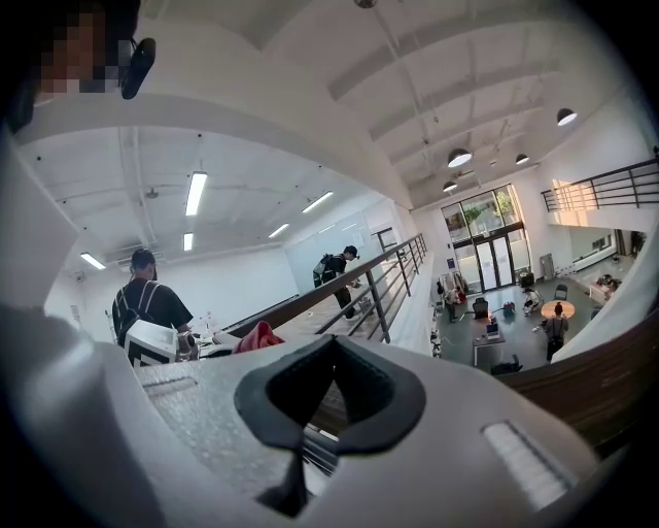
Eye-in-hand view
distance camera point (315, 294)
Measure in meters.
The camera is separated from point (315, 294) by 0.87m.
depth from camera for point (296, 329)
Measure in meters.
Looking through the camera, point (296, 329) is about 3.05m away.
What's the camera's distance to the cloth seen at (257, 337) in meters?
The estimated depth of the cloth seen at (257, 337) from the camera is 0.17m.
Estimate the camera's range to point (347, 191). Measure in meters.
The camera is separated from point (347, 191) by 4.86m.
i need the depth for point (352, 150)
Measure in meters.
Point (352, 150) appears at a camera distance of 1.91m.
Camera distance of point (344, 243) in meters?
From the lens, point (344, 243) is about 5.19m away.
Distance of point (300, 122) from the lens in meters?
Seen from the camera, point (300, 122) lies at a depth of 1.04m.
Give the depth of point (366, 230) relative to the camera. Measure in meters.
The camera is separated from point (366, 230) by 4.73m.
